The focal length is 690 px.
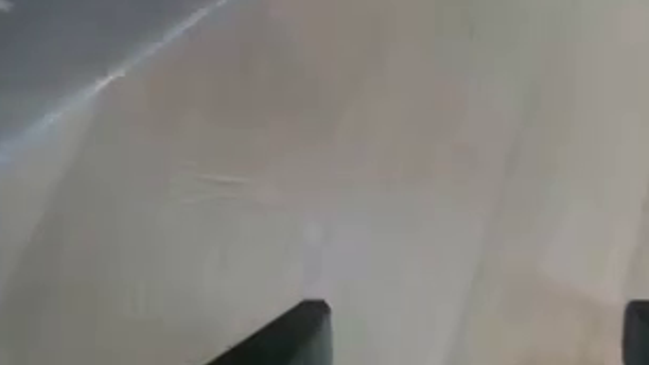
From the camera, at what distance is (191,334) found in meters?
0.140

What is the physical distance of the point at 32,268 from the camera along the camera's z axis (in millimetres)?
132

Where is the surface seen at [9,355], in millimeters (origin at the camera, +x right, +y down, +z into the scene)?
(-56, 31, 129)

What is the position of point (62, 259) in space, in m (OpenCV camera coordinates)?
(-0.049, 0.015, 0.135)

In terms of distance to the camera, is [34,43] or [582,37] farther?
[582,37]

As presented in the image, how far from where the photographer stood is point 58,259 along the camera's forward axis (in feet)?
0.440

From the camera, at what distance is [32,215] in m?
0.134

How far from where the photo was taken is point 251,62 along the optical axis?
0.155 meters

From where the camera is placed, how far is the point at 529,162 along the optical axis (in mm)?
177

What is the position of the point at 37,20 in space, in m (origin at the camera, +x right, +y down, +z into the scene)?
(-0.055, -0.031, 0.141)

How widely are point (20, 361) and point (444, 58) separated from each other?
115mm

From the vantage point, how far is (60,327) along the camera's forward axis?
13.2 cm

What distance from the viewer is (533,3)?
18.7 centimetres

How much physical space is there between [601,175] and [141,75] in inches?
4.81

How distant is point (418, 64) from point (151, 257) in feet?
0.256

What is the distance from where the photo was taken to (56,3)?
0.142m

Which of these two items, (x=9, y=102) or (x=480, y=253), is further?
(x=480, y=253)

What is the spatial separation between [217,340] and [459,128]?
0.078 m

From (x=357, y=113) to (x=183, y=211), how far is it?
1.81 inches
